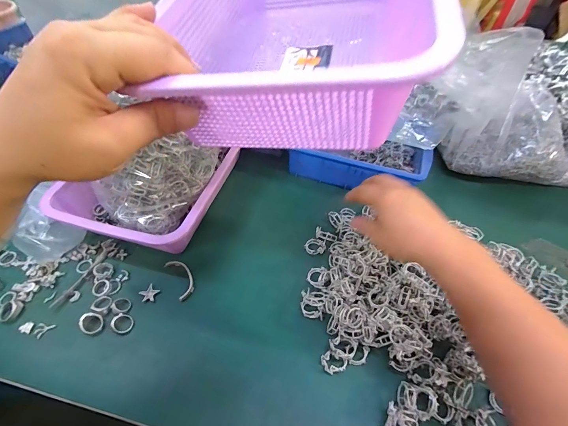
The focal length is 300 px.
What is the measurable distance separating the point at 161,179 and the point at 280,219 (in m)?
0.210

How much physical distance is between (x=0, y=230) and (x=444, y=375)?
1.318ft

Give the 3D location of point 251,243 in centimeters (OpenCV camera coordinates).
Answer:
(-5.2, 4.8, 47.9)

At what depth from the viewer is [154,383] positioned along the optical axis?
35.3 cm

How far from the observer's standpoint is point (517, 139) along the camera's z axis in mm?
509

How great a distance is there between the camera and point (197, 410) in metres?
0.341

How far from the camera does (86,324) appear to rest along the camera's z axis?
0.380m

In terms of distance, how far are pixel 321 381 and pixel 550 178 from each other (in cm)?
53.0

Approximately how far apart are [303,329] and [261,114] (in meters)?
0.296

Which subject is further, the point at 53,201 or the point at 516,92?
the point at 516,92

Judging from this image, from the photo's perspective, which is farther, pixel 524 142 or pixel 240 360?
pixel 524 142

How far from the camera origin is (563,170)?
1.715ft

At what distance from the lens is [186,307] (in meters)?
0.402

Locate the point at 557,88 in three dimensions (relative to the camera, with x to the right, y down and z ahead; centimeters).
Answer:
(56.6, -25.7, 61.8)

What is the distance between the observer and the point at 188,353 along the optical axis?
1.231 feet

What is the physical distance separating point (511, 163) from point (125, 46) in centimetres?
58.9

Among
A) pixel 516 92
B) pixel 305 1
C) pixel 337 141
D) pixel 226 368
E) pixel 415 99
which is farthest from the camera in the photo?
pixel 415 99

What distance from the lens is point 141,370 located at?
0.357 m

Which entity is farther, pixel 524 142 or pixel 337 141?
pixel 524 142

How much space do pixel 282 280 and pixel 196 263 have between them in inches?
5.15

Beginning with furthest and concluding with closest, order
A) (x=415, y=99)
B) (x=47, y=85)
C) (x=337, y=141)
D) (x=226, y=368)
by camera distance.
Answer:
(x=415, y=99)
(x=226, y=368)
(x=337, y=141)
(x=47, y=85)

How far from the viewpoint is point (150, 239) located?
38.0 cm

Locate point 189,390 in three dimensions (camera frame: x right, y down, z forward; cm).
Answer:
(-11.2, 21.0, 35.3)
